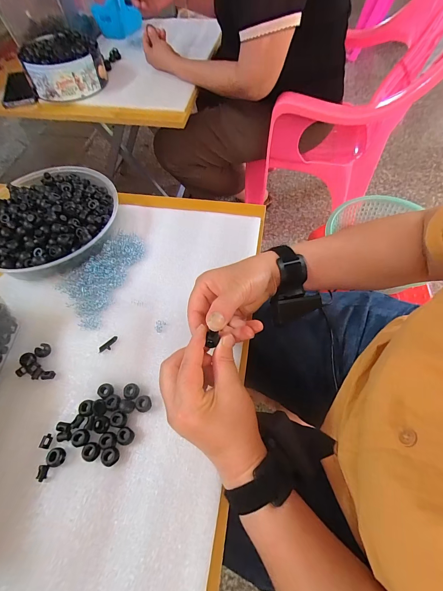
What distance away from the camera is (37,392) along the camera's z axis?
350 mm

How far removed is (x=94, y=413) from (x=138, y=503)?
102 mm

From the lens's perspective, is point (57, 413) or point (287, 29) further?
point (287, 29)

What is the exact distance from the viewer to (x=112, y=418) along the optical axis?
0.33 metres

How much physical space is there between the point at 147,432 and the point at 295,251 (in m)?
0.27

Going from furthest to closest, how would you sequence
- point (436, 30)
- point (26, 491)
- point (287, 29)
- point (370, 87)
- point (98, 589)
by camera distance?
point (370, 87)
point (436, 30)
point (287, 29)
point (26, 491)
point (98, 589)

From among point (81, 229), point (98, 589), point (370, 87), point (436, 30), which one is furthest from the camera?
point (370, 87)

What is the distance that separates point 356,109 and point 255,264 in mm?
557

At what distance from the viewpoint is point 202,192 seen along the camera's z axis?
0.97 meters

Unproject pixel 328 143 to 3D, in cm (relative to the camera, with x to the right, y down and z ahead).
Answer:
(31.4, -44.9, 86.7)

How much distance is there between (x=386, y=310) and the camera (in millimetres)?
439

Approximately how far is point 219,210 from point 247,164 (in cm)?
45.3

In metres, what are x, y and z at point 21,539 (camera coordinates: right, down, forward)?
(-0.188, 0.229, 0.279)

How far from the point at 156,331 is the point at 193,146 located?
594 millimetres

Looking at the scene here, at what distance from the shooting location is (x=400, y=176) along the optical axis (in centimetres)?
119.7

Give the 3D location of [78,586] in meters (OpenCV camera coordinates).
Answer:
(-0.125, 0.253, 0.258)

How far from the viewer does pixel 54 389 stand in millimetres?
352

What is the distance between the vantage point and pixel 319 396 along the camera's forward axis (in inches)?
17.51

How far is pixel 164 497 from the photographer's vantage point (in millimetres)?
292

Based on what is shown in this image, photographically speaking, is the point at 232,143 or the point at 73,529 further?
the point at 232,143

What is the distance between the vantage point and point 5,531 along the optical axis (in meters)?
0.28

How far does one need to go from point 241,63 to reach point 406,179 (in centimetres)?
90.2

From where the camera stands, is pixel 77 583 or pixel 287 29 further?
pixel 287 29
